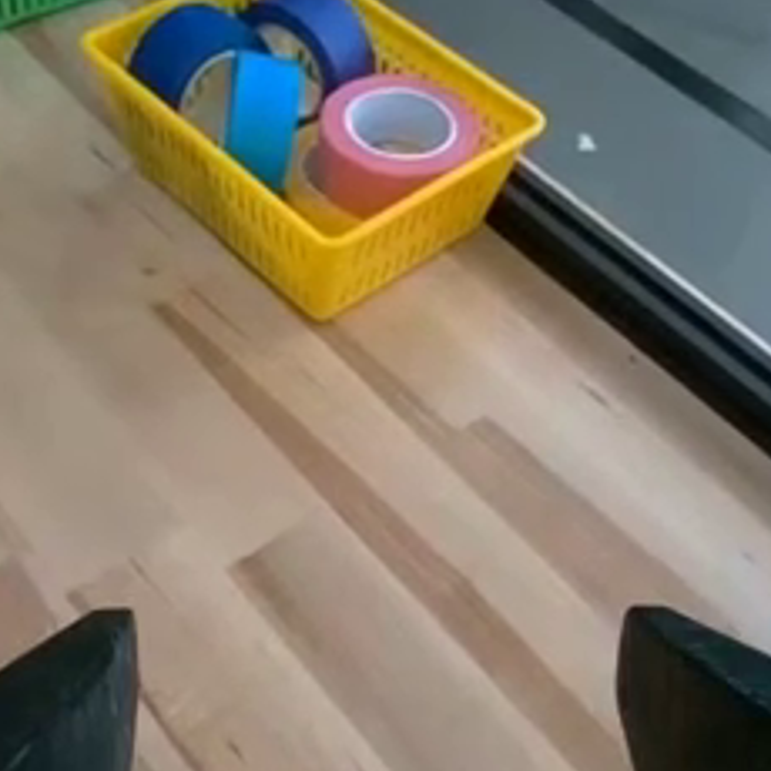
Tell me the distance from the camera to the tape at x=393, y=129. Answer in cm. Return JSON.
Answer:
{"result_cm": 41.8}
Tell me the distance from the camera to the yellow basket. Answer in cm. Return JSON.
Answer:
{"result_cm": 38.2}
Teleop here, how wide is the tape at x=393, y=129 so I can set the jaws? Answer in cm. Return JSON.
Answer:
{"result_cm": 6.1}
